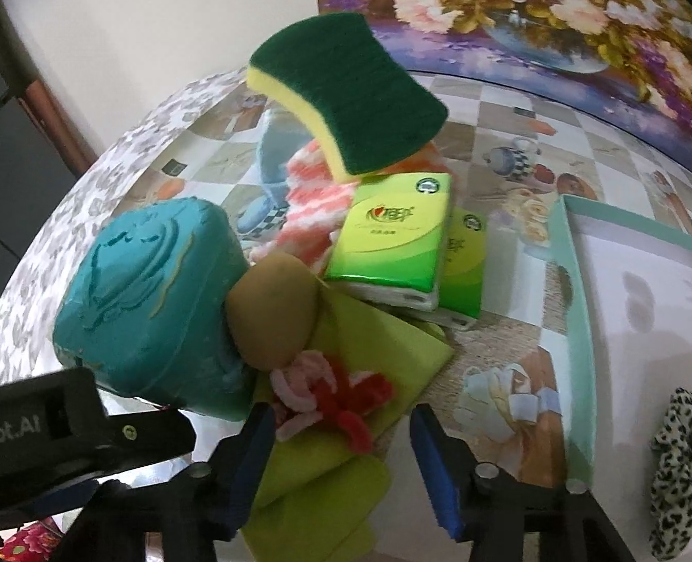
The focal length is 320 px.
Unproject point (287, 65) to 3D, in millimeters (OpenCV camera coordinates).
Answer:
(-27, -108, 127)

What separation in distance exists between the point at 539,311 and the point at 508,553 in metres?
0.14

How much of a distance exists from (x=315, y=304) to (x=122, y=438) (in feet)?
0.31

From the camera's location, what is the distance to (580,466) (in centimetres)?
8.9

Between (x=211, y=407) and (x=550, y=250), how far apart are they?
8.16 inches

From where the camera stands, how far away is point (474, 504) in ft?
0.19

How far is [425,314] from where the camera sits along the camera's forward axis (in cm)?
14.7

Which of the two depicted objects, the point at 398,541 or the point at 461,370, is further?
the point at 461,370

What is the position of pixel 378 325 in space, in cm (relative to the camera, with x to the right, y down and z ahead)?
(1.4, 2.0, 13.9)

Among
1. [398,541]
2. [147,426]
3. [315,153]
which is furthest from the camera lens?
[315,153]

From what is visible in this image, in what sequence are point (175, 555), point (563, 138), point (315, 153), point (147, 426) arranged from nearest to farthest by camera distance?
point (175, 555)
point (147, 426)
point (315, 153)
point (563, 138)

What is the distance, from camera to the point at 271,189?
0.20 meters

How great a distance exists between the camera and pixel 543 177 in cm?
20.9

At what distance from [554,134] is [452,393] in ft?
0.92

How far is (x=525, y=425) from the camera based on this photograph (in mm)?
121

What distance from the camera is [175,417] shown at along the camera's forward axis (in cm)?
9.6

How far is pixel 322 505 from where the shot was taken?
111 millimetres

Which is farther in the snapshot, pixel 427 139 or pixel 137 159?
pixel 137 159

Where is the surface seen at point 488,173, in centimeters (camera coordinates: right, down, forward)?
(10.9, -8.6, 21.8)

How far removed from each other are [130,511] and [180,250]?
0.08 m

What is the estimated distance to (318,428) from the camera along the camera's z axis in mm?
123

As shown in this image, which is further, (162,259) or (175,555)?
(162,259)

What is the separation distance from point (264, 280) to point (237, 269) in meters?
0.01
